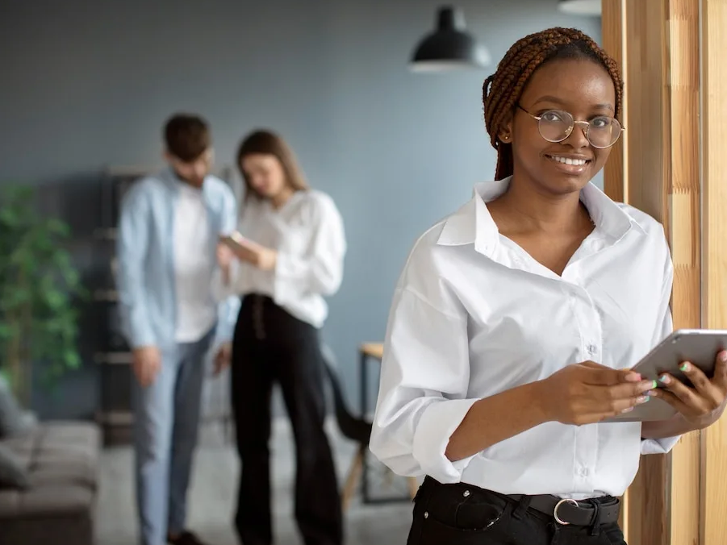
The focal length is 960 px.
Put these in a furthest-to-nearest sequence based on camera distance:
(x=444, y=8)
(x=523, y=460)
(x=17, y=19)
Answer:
(x=17, y=19), (x=444, y=8), (x=523, y=460)

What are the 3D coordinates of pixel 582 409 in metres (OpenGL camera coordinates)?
(0.28, -0.18, -1.25)

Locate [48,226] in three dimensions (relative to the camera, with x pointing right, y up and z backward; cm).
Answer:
(-203, 29, -626)

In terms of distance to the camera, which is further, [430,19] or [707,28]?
[430,19]

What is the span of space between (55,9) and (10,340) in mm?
2297

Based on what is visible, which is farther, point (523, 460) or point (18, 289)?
point (18, 289)

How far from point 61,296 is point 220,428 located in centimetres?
143

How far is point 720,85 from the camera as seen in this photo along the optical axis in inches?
65.2

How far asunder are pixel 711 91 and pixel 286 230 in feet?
7.82

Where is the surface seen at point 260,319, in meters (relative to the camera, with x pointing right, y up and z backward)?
(-0.40, -0.18, -3.76)

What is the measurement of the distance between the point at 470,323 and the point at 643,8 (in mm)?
724

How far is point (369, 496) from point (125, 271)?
6.20 feet

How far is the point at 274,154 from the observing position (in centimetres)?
383

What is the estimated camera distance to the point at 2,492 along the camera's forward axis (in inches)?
143

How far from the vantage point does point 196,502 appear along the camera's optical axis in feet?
16.6

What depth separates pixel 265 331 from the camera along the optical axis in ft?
12.3

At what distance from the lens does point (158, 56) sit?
688 cm

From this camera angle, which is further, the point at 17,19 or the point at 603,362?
the point at 17,19

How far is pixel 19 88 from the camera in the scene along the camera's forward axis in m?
6.70

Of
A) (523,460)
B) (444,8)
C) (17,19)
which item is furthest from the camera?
(17,19)

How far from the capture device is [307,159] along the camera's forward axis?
7107 mm

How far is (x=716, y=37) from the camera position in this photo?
165 cm

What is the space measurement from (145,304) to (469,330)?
2.65m
